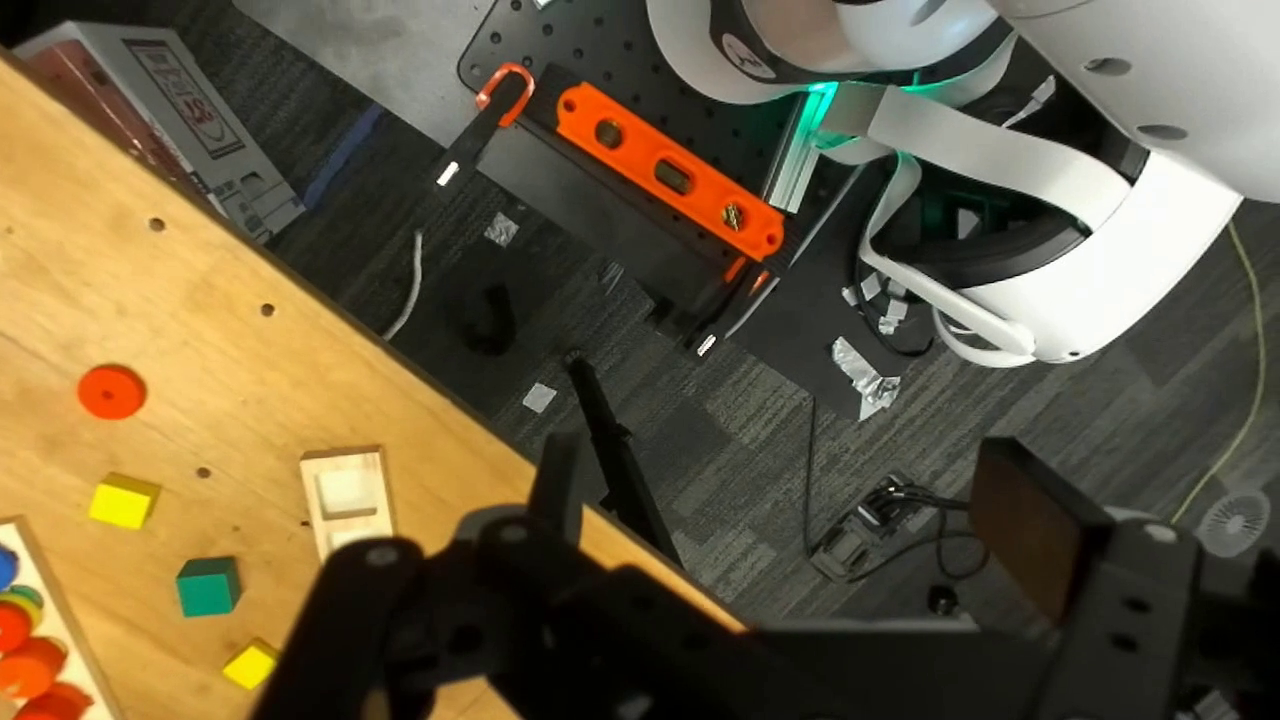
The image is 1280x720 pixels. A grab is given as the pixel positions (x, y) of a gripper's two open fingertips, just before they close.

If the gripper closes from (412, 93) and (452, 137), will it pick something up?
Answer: No

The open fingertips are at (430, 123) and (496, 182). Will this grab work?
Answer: Yes

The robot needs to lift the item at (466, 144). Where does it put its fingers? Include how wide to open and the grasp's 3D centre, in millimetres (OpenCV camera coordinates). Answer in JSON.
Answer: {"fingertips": [[457, 108], [505, 144]], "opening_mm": 39, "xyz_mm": [-112, -166, 514]}

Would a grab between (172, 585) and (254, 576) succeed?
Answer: Yes

